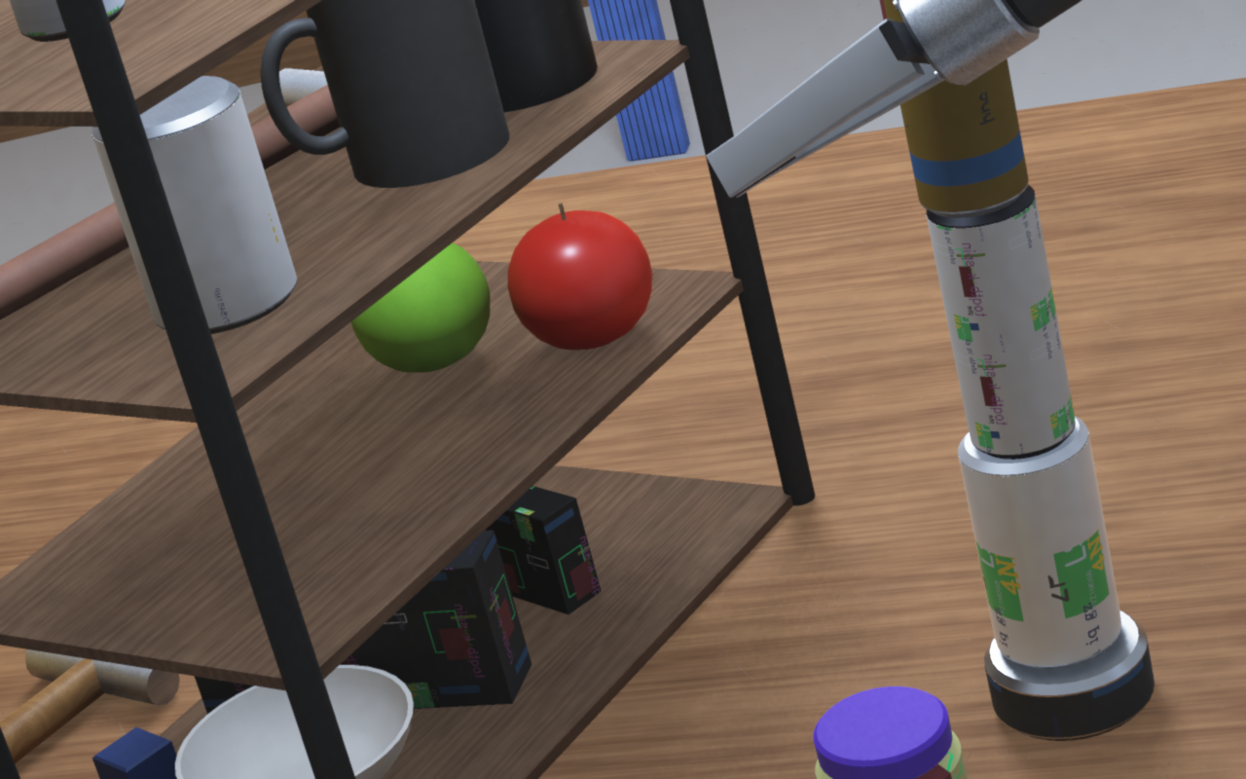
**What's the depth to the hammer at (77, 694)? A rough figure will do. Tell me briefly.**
The depth of the hammer at (77, 694) is 1.7 meters.

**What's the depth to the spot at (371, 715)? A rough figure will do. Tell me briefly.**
The depth of the spot at (371, 715) is 1.5 meters.

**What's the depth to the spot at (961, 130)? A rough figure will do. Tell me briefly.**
The depth of the spot at (961, 130) is 1.3 meters.

